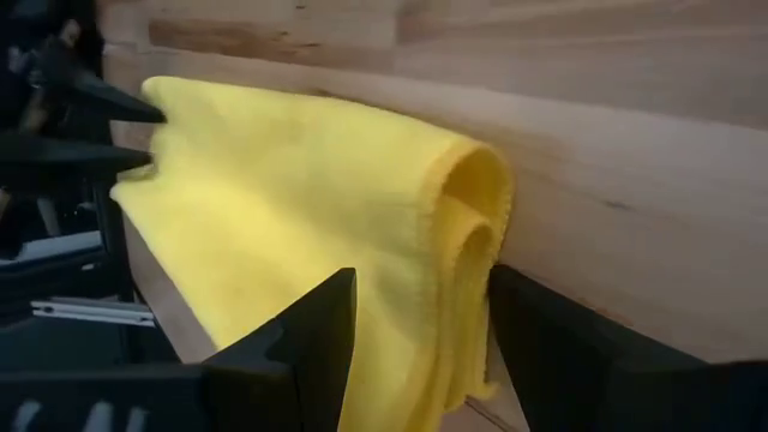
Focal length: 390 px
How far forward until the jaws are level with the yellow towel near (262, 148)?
Around 7.2 centimeters forward.
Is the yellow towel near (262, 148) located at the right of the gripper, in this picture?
No
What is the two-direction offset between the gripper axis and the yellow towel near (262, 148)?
The gripper should go 6.6 centimeters left and 2.5 centimeters up.
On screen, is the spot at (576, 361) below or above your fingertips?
The spot at (576, 361) appears below the fingertips in the 2D image.
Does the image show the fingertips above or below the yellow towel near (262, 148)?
In the image, the fingertips are below the yellow towel near (262, 148).
